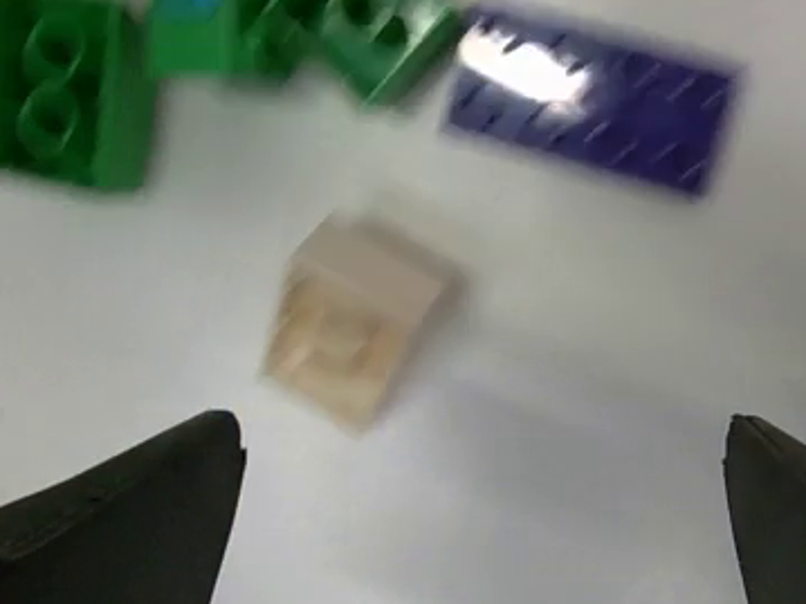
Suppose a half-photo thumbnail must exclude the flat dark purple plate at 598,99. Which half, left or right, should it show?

Left

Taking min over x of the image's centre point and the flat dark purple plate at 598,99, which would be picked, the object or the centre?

The centre

